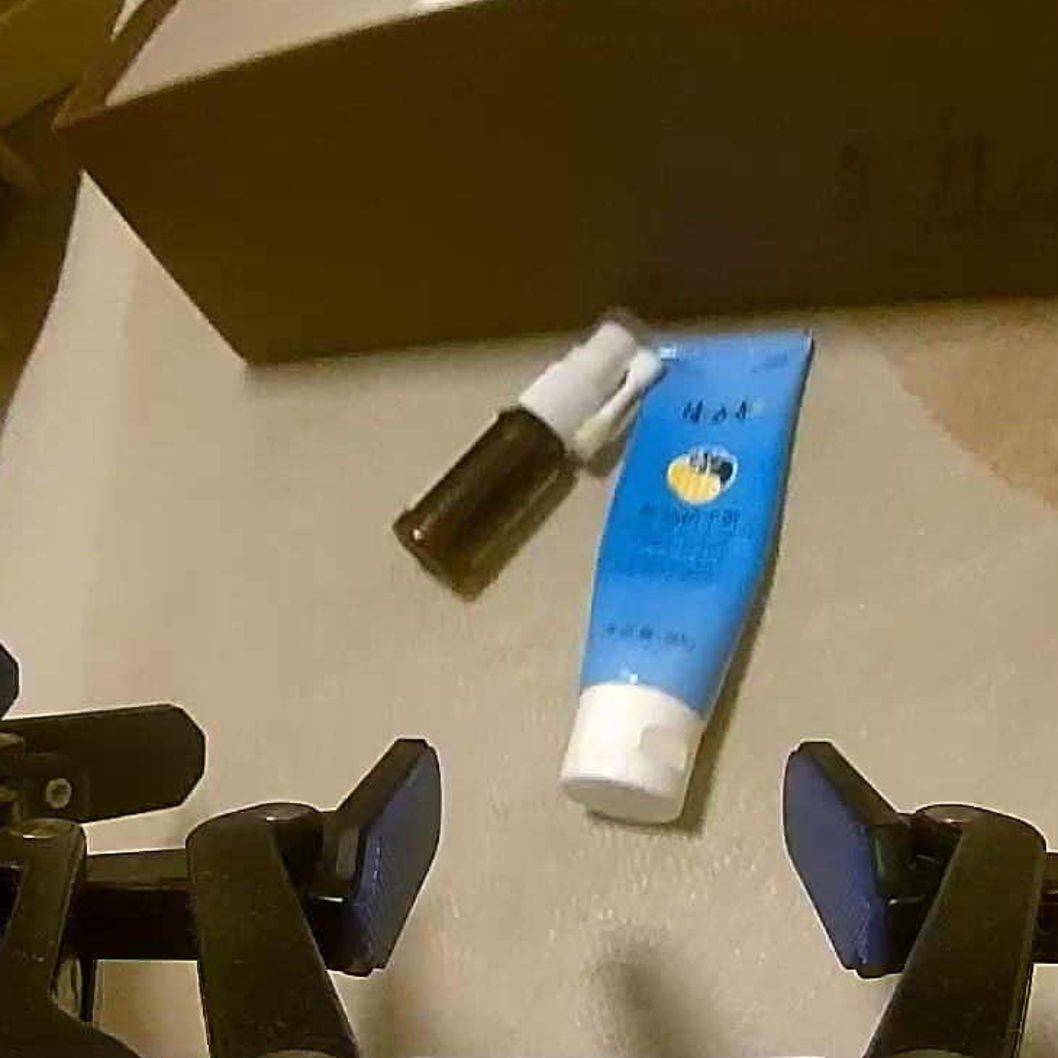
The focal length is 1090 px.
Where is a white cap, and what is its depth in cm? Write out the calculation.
Position in the image: (626, 768)
Opposite edges: (570, 736), (690, 767)
Size in pixels = √((690 − 570)² + (767 − 736)²) = 124 px
Real size ≈ 2.6 cm
Depth = focal length × real size / size in pixels = 1090 × 2.6 / 124 = 22.9 cm
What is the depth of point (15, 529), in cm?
37.7
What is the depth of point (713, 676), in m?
0.24
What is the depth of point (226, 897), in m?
0.08
